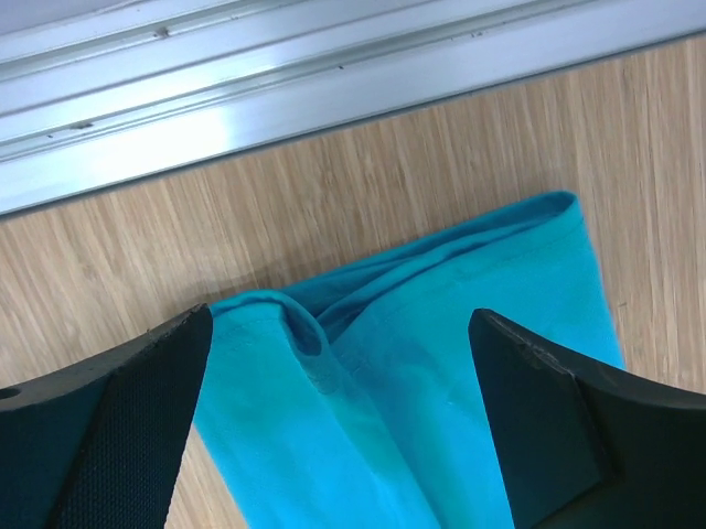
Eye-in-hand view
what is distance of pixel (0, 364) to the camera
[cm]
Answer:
Roughly 19.5cm
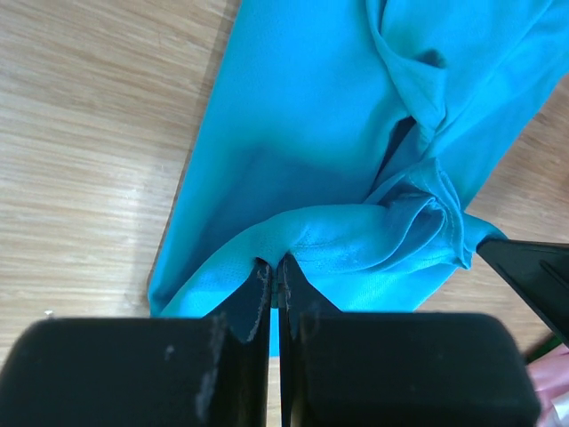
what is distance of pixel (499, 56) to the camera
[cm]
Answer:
Roughly 18.4cm
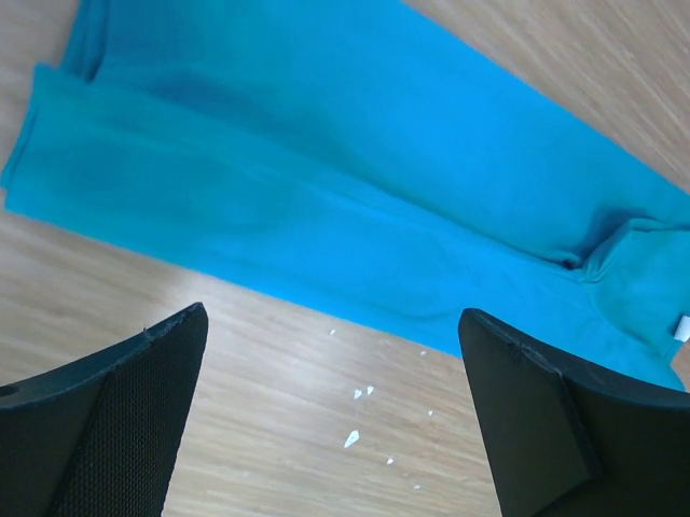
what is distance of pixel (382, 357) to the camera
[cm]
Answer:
Roughly 32.7cm
